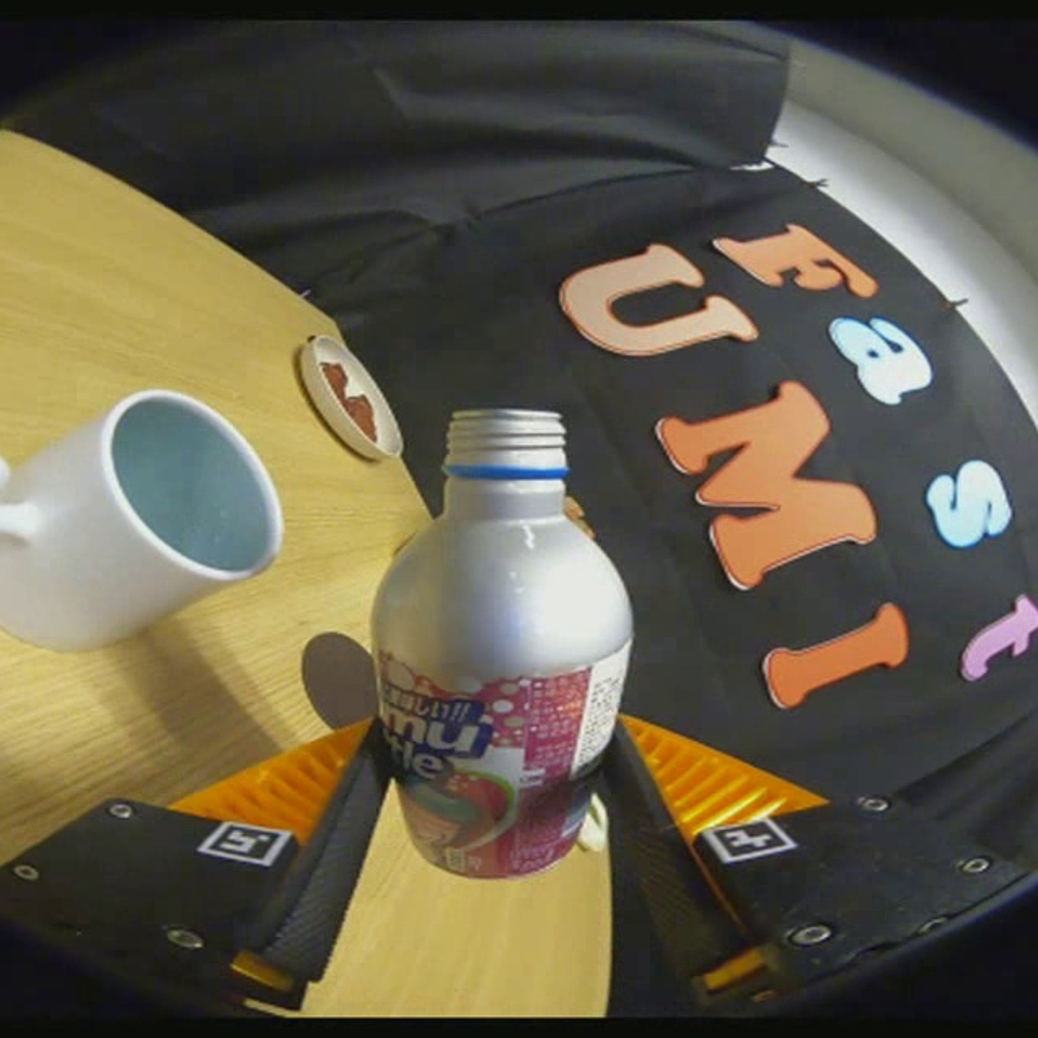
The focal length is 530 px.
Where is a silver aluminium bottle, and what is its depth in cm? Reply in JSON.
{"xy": [501, 620], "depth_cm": 10.6}
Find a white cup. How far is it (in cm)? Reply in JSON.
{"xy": [116, 522], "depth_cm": 11.2}
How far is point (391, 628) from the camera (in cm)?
11.5
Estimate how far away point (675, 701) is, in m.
0.748
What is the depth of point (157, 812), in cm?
7.0
